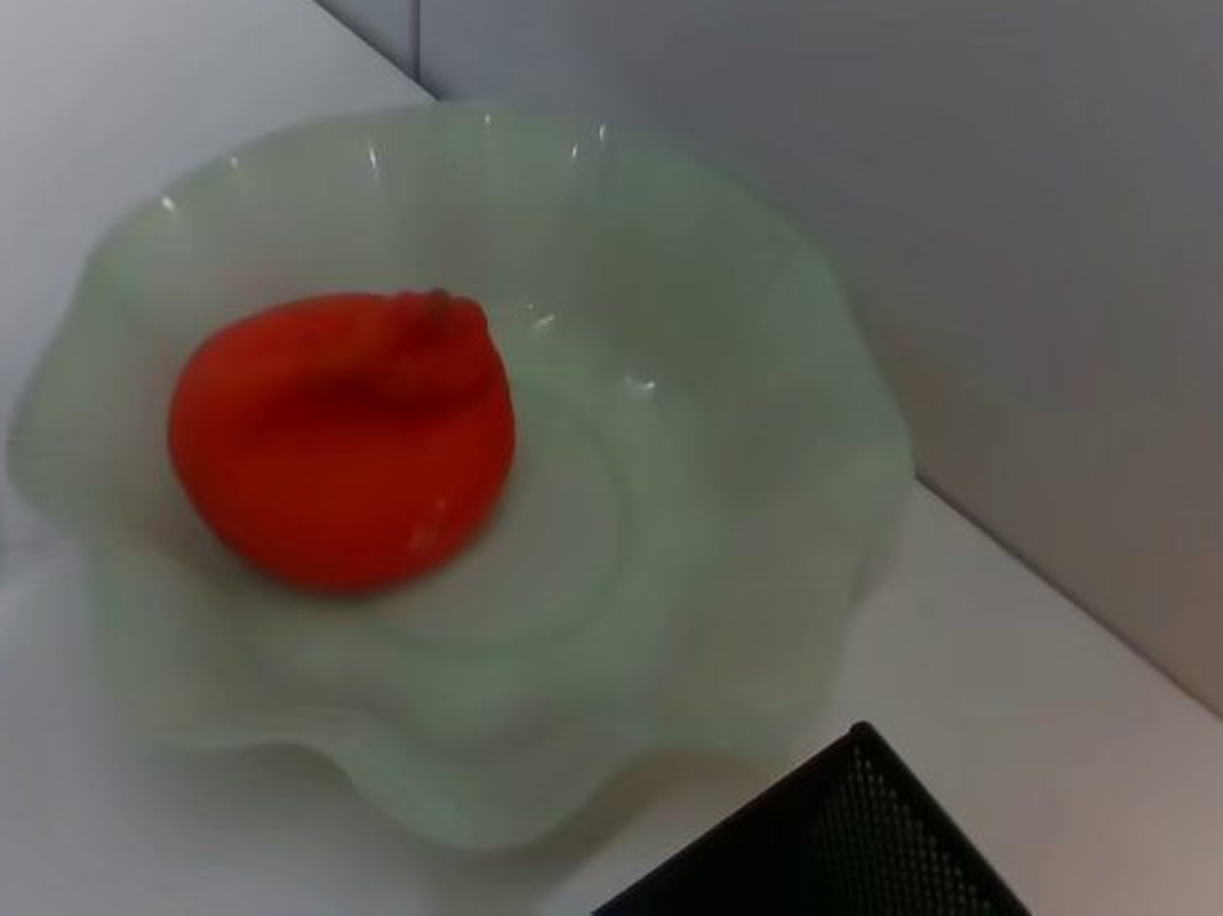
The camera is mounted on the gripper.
need width of the orange at (344, 436)
No need to be exact.
=> about 0.09 metres
Could you check which is nearer to the camera, the fruit plate at (768, 511) or the pen holder at (838, 847)?
=> the pen holder
How far do you reckon the pen holder at (838, 847) is from the fruit plate at (768, 511)? No need to be exact.
=> about 0.15 metres
Would the fruit plate at (768, 511) make it through a 0.5 metres-wide passage?
=> yes
